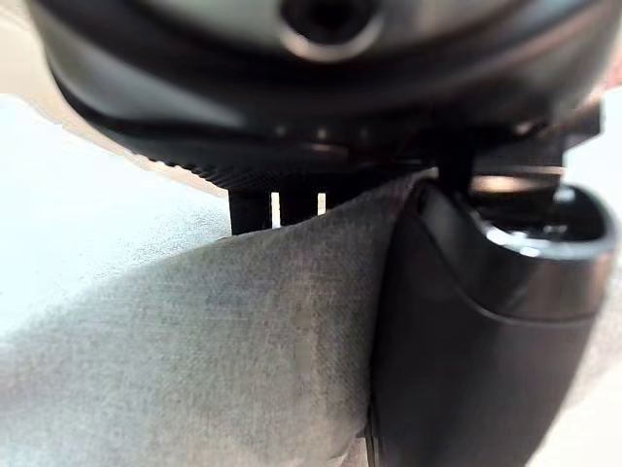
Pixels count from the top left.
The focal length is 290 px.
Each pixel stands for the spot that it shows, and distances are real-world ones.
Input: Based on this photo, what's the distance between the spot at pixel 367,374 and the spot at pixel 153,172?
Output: 21.9 centimetres.
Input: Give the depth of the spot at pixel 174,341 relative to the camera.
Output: 7.7 centimetres.
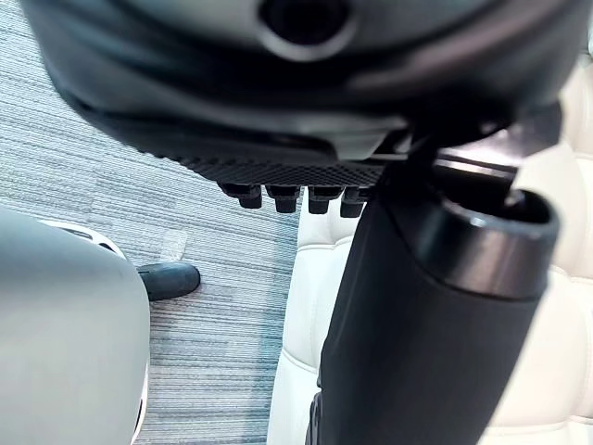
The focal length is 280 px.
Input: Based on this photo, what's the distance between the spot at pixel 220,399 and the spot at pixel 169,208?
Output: 41.0 centimetres.
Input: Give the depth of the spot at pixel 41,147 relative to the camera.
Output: 49.3 centimetres.
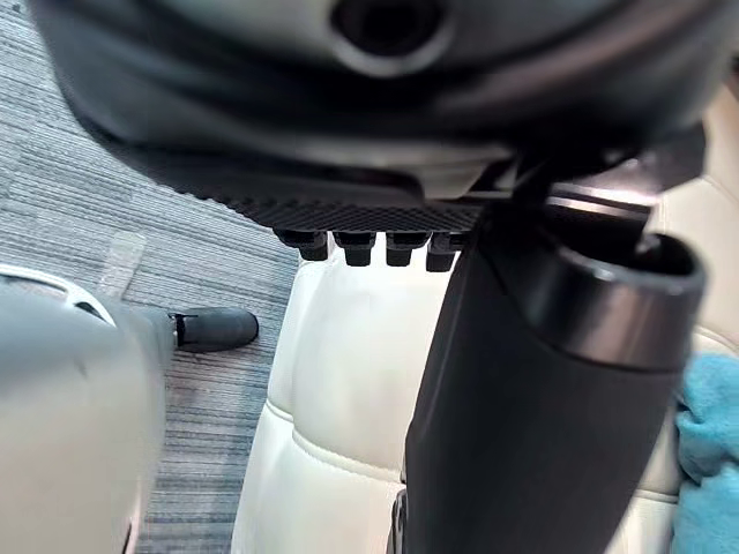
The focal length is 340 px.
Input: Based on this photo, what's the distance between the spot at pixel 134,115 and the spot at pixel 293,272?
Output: 57.1 centimetres.
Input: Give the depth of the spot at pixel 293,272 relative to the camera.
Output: 60.1 centimetres.
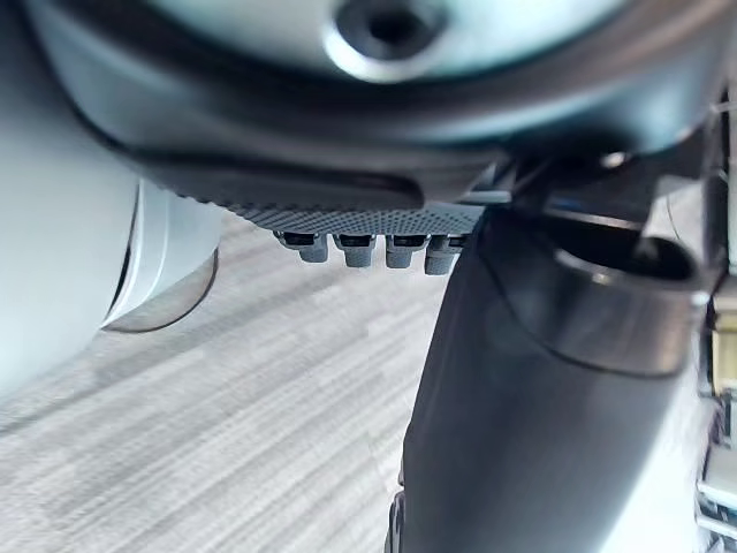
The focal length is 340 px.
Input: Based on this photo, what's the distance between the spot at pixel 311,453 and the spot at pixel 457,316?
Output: 74.8 centimetres.
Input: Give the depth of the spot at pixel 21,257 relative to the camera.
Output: 8.6 centimetres.
